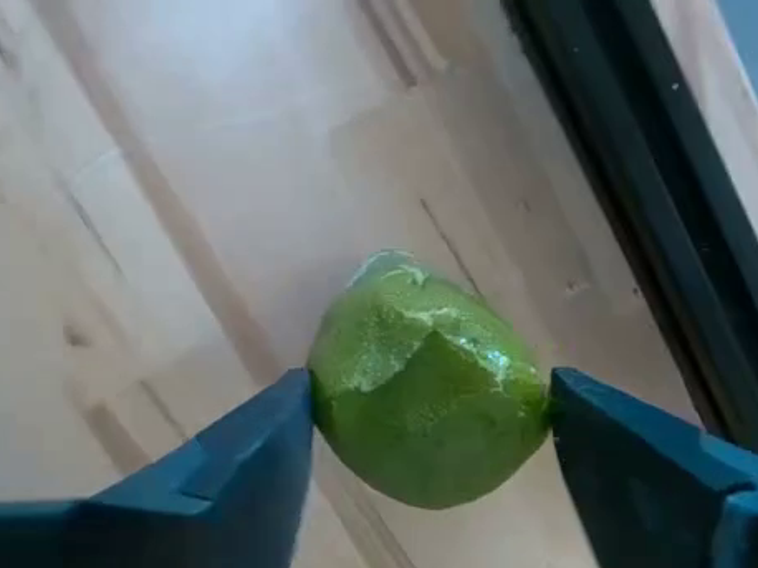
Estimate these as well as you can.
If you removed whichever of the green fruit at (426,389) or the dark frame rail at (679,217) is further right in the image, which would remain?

the green fruit

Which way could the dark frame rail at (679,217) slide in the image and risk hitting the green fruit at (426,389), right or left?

left

